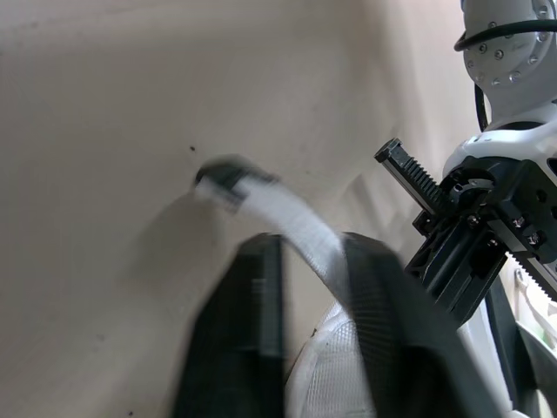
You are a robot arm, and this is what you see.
Operator: Is the spot at pixel (133,341) located more distant from the camera compared to the spot at pixel (315,346)? Format: JSON
Robot: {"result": false}
Operator: Is the spot at pixel (399,20) located more distant from the camera compared to the spot at pixel (83,338)? Format: JSON
Robot: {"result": true}
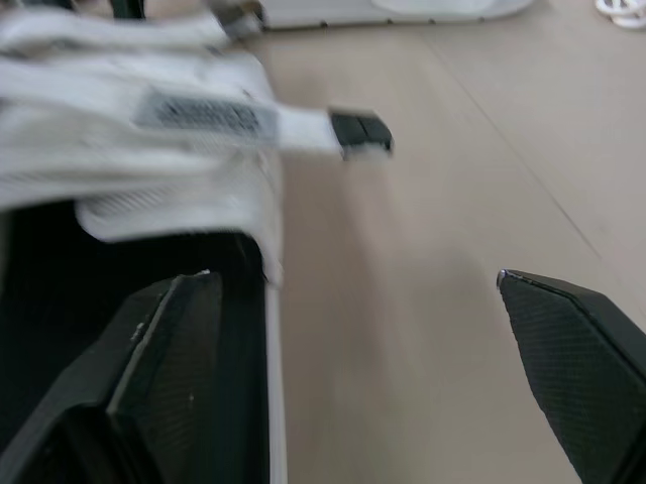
Operator: Is the spot at pixel (407,207) located more distant from the camera compared to the spot at pixel (159,176)? Format: JSON
Robot: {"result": true}
Operator: Is the spot at pixel (179,99) located more distant from the camera compared to the spot at pixel (329,27)? Format: JSON
Robot: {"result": false}
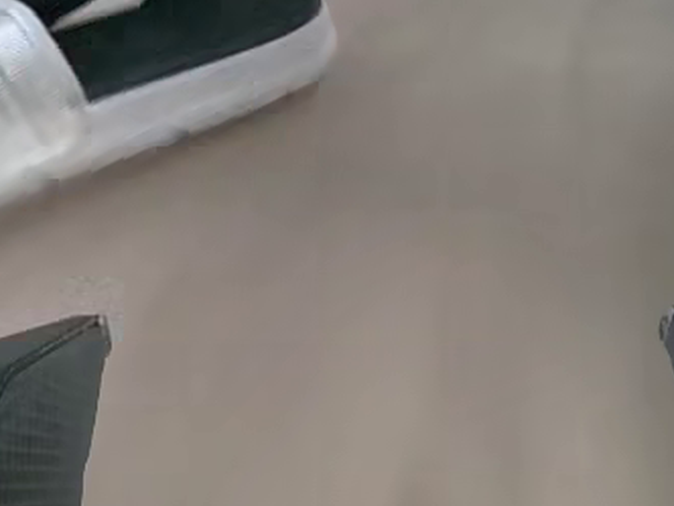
Operator: Is the spot at pixel (325,68) located more distant from the camera compared to the spot at pixel (3,446)? Format: JSON
Robot: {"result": true}
Operator: Is the spot at pixel (587,230) located more distant from the camera compared to the spot at pixel (488,448)? Format: JSON
Robot: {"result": true}
